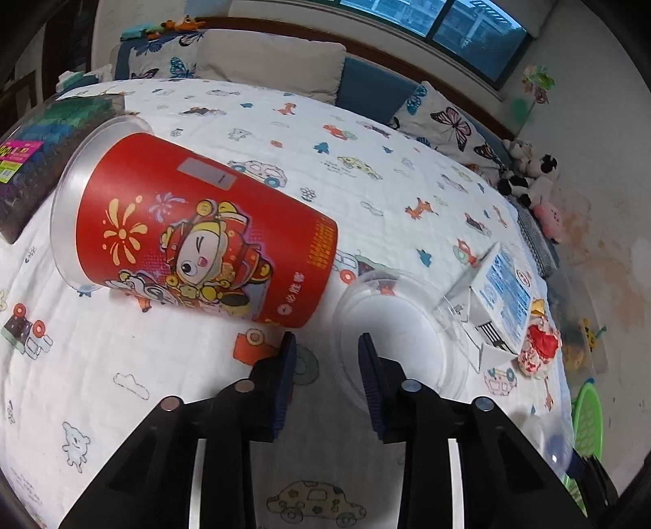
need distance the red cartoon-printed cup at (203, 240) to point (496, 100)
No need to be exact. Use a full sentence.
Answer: Taking depth into account, the red cartoon-printed cup at (203, 240) and point (496, 100) are 219 centimeters apart.
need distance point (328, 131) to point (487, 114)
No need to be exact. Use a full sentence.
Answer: Taking depth into account, point (328, 131) and point (487, 114) are 146 centimeters apart.
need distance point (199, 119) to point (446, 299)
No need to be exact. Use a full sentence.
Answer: Taking depth into account, point (199, 119) and point (446, 299) are 31 centimeters apart.
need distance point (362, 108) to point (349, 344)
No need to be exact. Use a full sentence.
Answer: Taking depth into account, point (362, 108) and point (349, 344) are 108 centimeters apart.
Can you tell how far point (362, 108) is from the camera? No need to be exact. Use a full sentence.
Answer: From the lens, point (362, 108) is about 89 centimeters away.
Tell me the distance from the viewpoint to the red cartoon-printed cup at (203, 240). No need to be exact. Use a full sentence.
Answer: The distance from the camera to the red cartoon-printed cup at (203, 240) is 8 centimeters.
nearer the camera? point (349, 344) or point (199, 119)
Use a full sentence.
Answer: Looking at point (349, 344) and point (199, 119), the camera sits closer to point (349, 344).
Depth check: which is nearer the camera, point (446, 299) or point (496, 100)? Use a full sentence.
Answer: Comparing how far point (446, 299) and point (496, 100) are from the camera, the nearer is point (446, 299).
